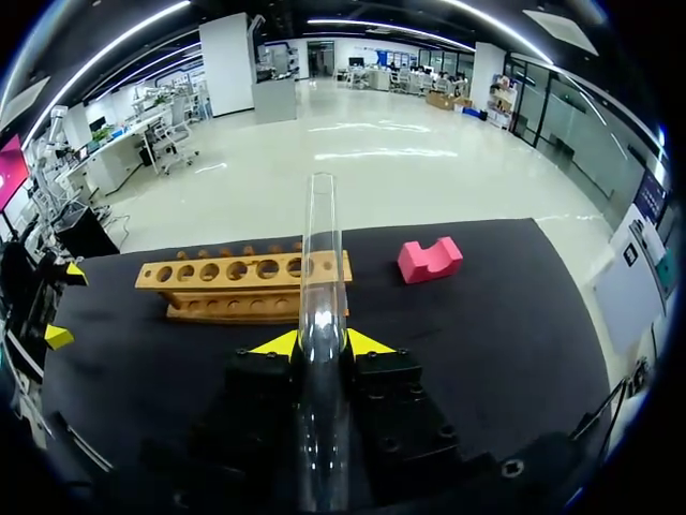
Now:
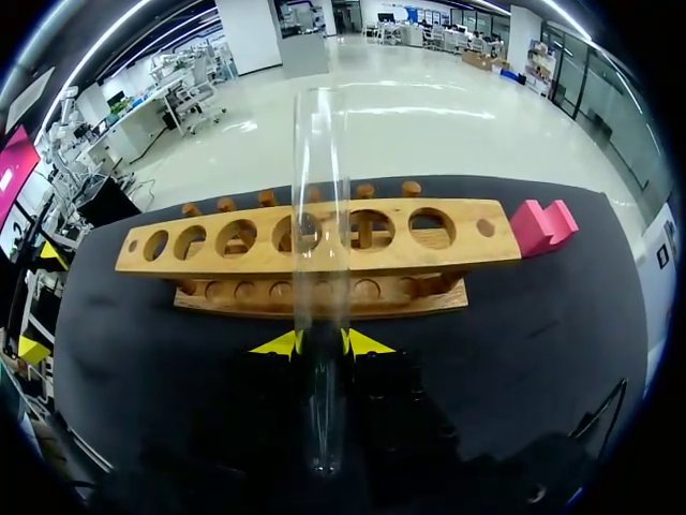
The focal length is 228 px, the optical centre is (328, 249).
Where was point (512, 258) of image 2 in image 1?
[349, 279]
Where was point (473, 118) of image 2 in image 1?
[432, 158]
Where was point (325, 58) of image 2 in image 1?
[295, 103]
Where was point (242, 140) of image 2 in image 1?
[214, 183]
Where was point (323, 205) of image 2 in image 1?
[249, 257]
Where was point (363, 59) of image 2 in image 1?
[332, 104]
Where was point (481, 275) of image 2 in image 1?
[371, 296]
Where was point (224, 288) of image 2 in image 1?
[202, 305]
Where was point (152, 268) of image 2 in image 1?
[166, 286]
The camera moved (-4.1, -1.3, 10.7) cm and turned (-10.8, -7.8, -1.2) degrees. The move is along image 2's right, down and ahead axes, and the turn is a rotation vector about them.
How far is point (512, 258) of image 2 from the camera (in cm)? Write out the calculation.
Match in image 1: (349, 279)
Lens distortion: too large to triangulate
Depth ≈ 7.7 cm
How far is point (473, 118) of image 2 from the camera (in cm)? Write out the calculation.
Match in image 1: (432, 158)
Lens distortion: too large to triangulate
Depth ≈ 176.0 cm
